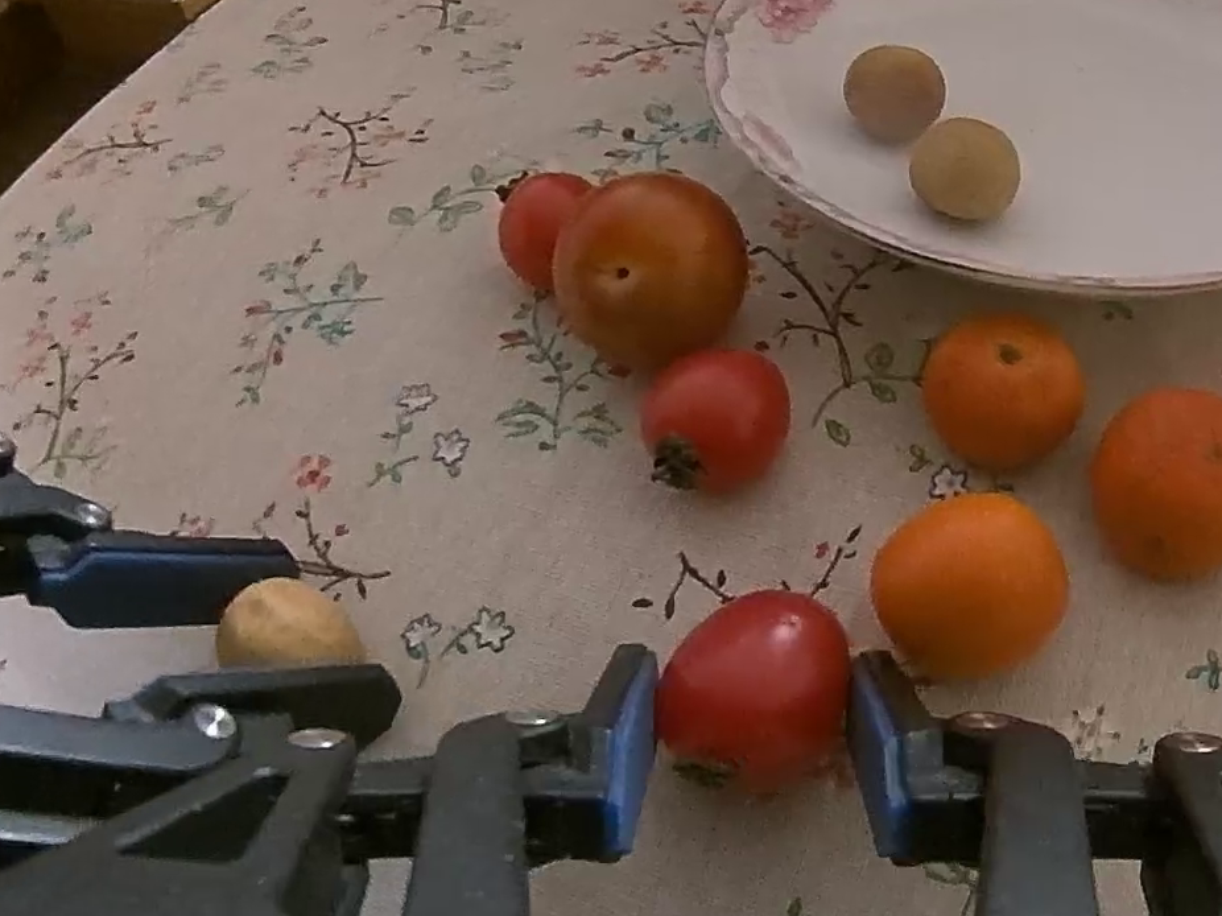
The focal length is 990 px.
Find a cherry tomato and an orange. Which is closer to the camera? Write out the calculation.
Cherry tomato: pixel (752, 685), depth ≈ 13.3 cm
Orange: pixel (966, 581), depth ≈ 15.9 cm
Comparison: 13.3 < 15.9
Closer: cherry tomato
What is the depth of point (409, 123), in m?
0.293
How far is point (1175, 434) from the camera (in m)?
0.169
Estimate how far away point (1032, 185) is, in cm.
23.8
